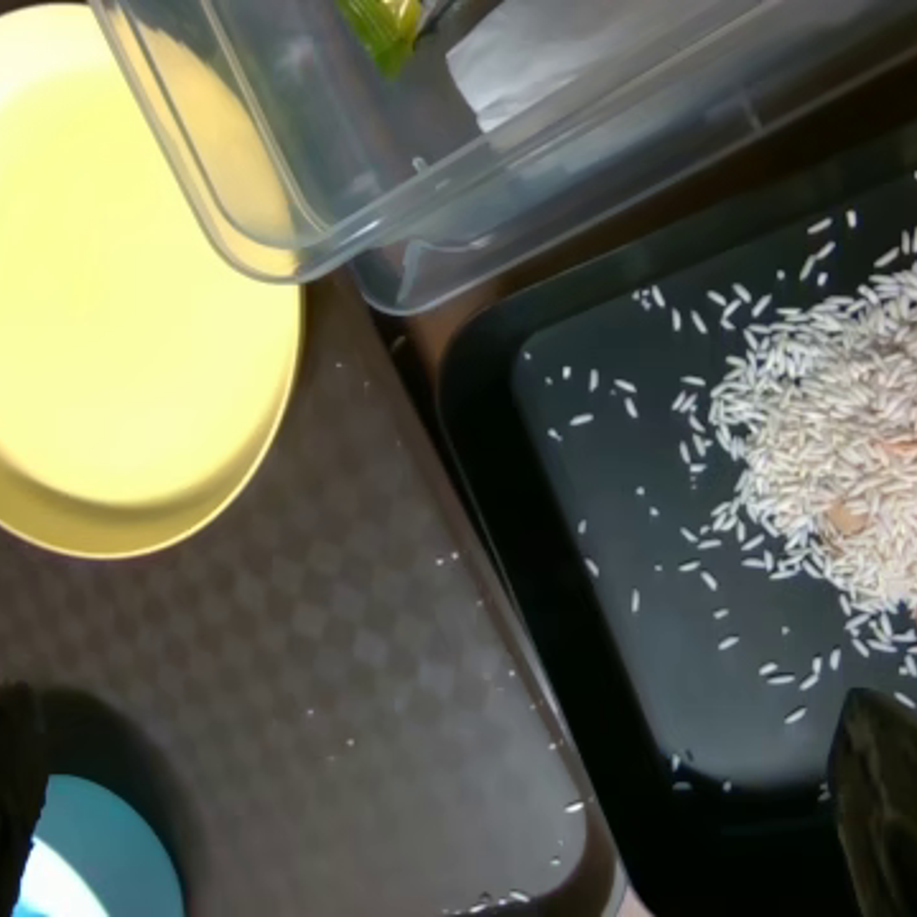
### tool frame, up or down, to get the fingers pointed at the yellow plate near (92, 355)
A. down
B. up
A.

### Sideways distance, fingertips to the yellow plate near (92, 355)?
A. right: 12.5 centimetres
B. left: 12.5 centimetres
B.

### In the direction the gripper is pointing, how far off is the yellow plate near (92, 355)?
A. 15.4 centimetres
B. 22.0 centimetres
B.

